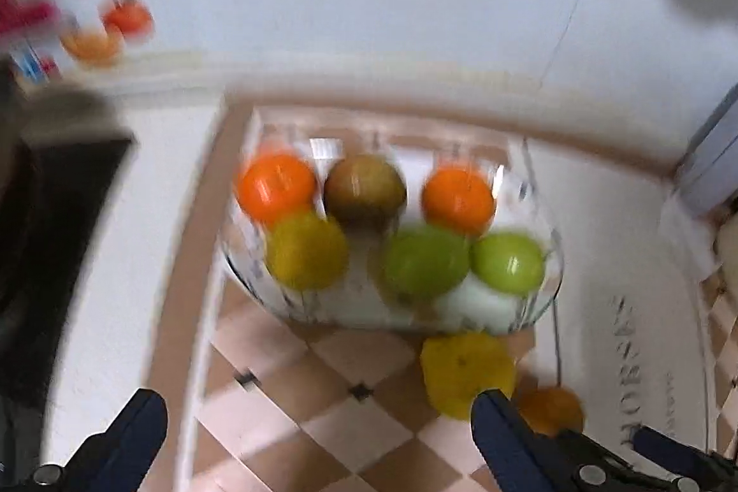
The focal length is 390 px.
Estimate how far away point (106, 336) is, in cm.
29.6
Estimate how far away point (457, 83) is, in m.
0.353
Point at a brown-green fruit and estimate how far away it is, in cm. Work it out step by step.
Position in the image: (365, 190)
Edge pixels: (324, 189), (406, 192)
Apparent size = sqrt((406 - 324)**2 + (192 - 189)**2) = 82 px
Physical size ~ 6.2 cm
Distance from the camera = focal length * physical size / apparent size = 390 * 6.2 / 82 = 29.5 cm
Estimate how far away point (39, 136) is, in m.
0.400
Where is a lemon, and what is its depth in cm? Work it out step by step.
Position in the image: (305, 251)
Edge pixels: (266, 255), (347, 246)
Apparent size = sqrt((347 - 266)**2 + (255 - 246)**2) = 81 px
Physical size ~ 5.6 cm
Distance from the camera = focal length * physical size / apparent size = 390 * 5.6 / 81 = 27.0 cm
